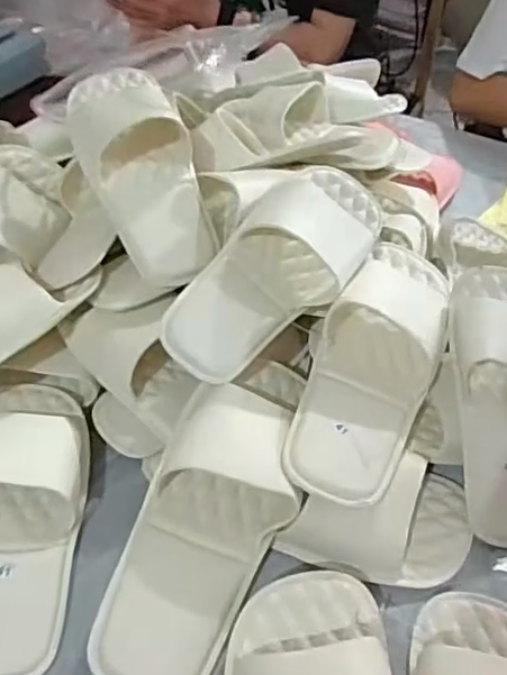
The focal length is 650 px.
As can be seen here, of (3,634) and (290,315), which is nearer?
(3,634)

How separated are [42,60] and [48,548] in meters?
0.749

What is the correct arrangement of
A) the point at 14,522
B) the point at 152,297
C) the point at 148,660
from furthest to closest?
the point at 152,297 → the point at 14,522 → the point at 148,660

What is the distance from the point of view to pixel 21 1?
3.252 feet

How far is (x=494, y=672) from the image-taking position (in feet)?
1.449

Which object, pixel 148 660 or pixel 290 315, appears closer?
pixel 148 660

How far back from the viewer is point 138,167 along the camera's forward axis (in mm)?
598

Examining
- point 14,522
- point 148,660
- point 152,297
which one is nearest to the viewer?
point 148,660

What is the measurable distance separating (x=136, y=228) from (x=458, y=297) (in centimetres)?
29.0

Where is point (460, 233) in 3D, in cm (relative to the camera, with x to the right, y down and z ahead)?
(24.4, -12.3, 74.9)

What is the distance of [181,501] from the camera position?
50.8 cm

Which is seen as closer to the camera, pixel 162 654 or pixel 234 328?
pixel 162 654

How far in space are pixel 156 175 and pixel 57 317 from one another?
15.3 cm

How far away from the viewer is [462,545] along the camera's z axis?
51.0 centimetres

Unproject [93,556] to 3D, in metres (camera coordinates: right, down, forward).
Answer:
(-0.120, 0.166, 0.512)

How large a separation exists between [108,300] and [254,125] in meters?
0.282

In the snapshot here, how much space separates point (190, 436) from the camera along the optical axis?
1.706 ft

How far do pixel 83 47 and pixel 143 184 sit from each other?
2.067ft

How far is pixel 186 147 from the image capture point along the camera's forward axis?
0.601 m

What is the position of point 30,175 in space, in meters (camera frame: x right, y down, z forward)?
(-0.224, -0.165, 0.684)

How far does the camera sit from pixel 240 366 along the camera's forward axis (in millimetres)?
534

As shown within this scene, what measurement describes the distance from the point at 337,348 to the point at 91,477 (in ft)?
0.760

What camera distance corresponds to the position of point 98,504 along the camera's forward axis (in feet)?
1.779
